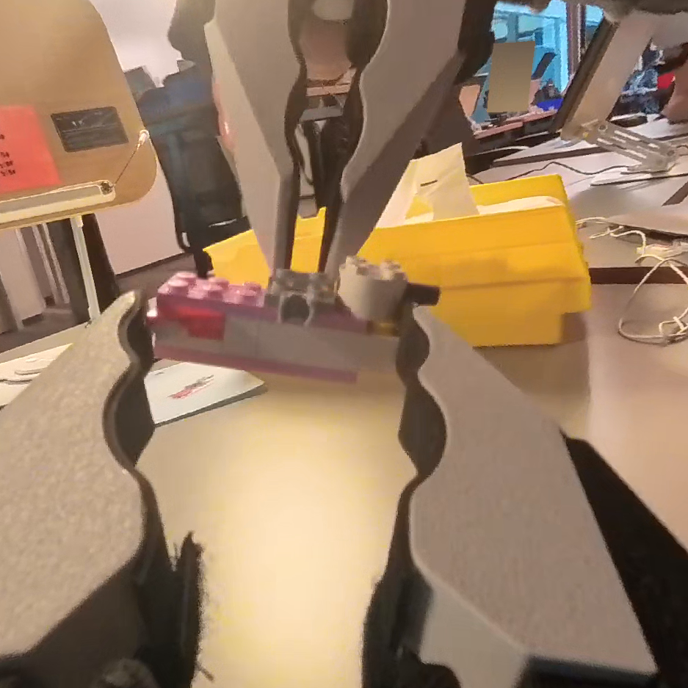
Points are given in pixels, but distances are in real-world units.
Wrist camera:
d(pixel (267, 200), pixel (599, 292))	48.7 centimetres
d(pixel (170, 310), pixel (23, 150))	52.2 centimetres
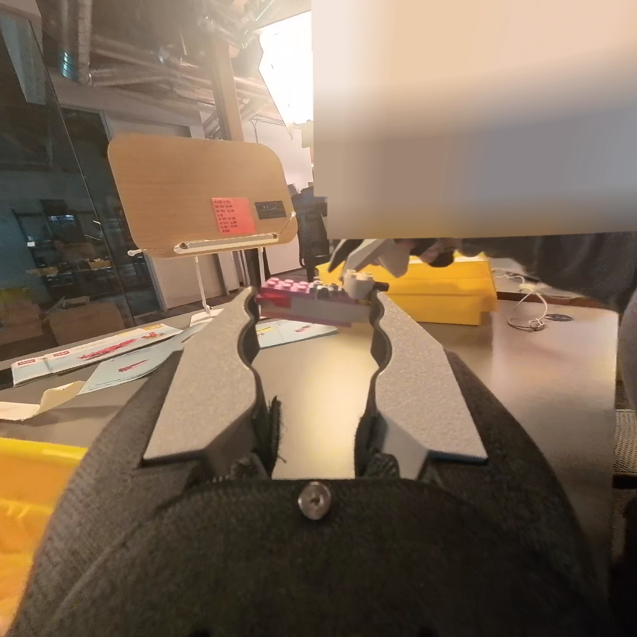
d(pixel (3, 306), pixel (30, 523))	353.4 centimetres
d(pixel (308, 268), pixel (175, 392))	292.8 centimetres
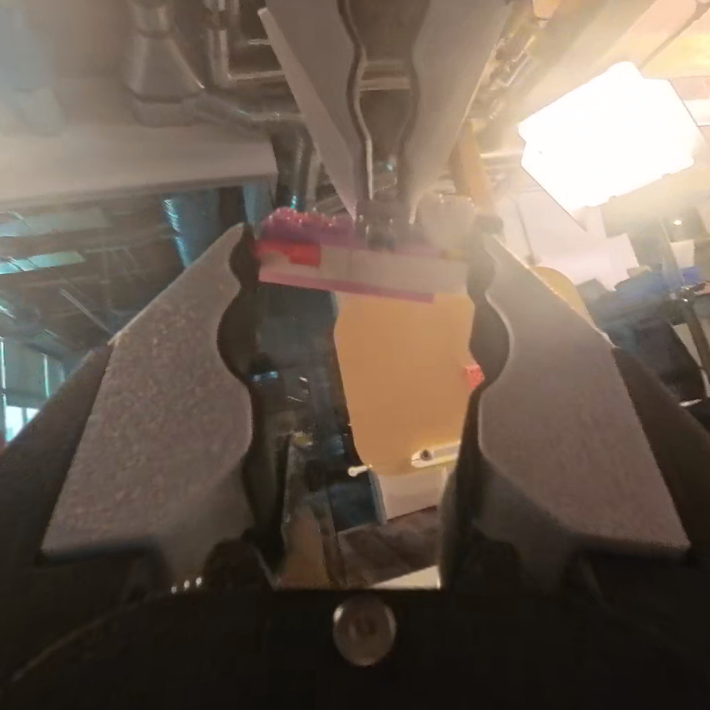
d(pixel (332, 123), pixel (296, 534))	309.3 centimetres
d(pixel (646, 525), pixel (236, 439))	5.6 centimetres
